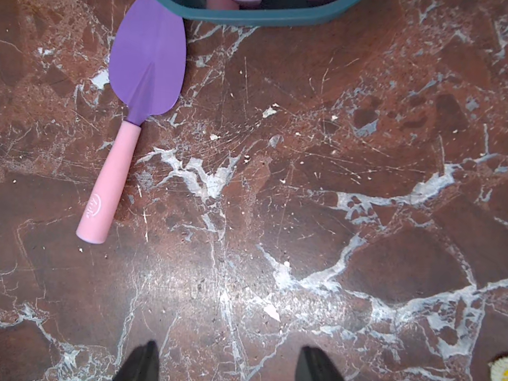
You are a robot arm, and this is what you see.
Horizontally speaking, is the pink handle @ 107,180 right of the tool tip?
Nope.
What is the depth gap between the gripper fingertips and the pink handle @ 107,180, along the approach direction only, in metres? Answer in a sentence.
Depth-wise, along the approach, the pink handle @ 107,180 lies in front of the fingers by 0.195 metres.
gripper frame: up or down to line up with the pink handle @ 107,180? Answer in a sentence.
In gripper coordinates, the vertical direction toward the pink handle @ 107,180 is down.
